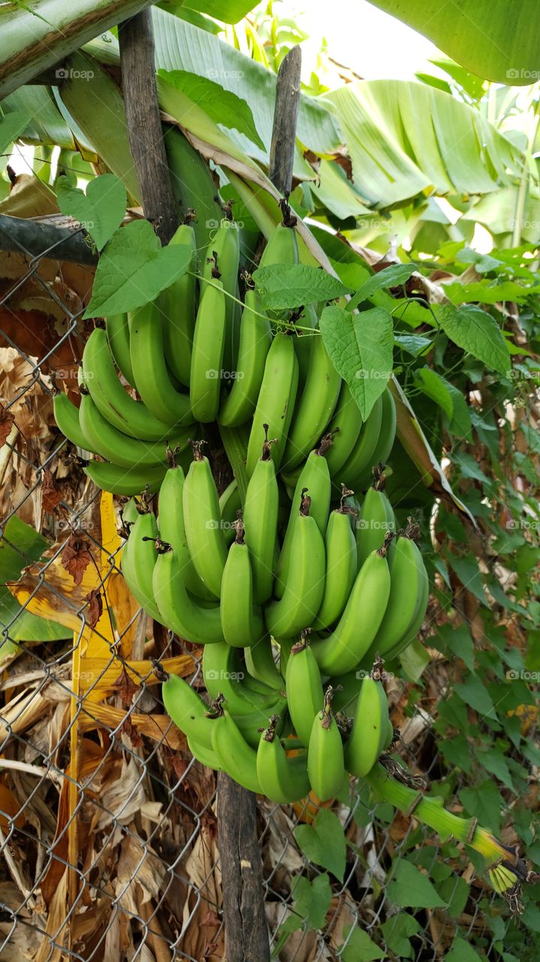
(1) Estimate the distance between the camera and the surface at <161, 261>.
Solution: 83.2 centimeters
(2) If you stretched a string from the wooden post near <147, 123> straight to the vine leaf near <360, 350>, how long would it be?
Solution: 36.2 centimeters
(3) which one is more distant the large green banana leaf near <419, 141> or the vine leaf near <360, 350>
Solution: the large green banana leaf
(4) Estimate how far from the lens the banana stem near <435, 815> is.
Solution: 83.0 centimeters
